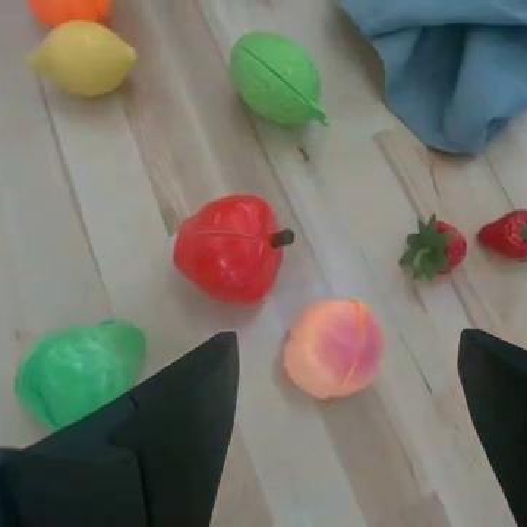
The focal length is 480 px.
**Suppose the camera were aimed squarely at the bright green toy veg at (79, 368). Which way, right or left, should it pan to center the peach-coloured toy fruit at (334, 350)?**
right

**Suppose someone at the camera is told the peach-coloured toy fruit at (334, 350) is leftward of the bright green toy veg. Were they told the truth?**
no

